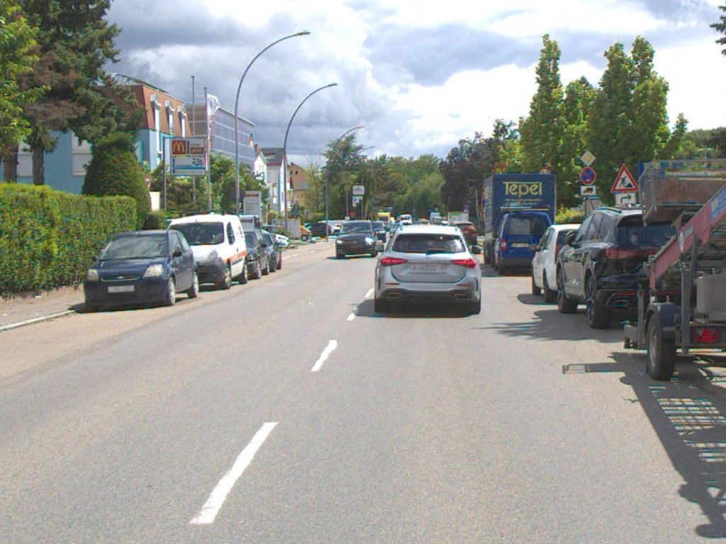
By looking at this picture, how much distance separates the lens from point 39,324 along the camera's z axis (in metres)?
19.6

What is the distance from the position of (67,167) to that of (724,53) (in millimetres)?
66688

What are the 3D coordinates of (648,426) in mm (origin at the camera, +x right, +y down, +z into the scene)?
(2169, 1121, 8643)

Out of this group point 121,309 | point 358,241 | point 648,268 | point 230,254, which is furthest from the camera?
point 358,241

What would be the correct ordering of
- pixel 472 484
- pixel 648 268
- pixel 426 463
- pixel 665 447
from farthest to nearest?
pixel 648 268, pixel 665 447, pixel 426 463, pixel 472 484

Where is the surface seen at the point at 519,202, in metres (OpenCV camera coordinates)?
(4.65, -1.99, 33.87)

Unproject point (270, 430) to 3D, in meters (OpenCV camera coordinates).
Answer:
(-0.67, 1.10, 8.50)

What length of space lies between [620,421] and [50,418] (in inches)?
178

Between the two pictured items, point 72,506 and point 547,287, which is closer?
point 72,506

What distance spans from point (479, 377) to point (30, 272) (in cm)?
1600

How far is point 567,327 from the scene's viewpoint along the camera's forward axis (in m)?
16.9

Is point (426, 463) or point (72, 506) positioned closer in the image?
point (72, 506)

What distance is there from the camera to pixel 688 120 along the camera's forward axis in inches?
2026

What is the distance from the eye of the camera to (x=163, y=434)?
848 cm

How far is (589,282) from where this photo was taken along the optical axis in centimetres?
1723

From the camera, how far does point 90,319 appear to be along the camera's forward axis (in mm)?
20279

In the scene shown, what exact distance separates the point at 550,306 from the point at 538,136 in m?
39.9

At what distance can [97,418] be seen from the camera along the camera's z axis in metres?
9.29

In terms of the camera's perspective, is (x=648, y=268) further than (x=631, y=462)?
Yes

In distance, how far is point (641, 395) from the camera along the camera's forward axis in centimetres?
1013

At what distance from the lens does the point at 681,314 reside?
41.4 feet

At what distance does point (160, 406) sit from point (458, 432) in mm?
2734

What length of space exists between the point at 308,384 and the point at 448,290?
752 cm
